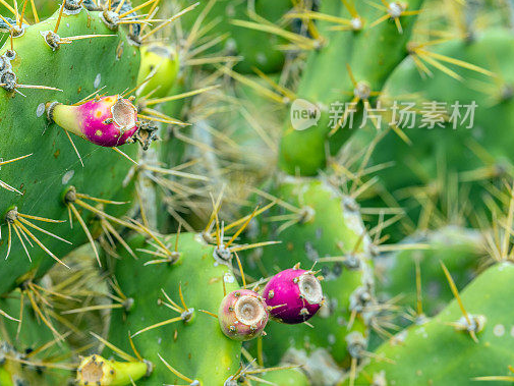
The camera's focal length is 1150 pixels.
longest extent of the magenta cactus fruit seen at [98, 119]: 0.056m
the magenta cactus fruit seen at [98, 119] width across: 0.028m
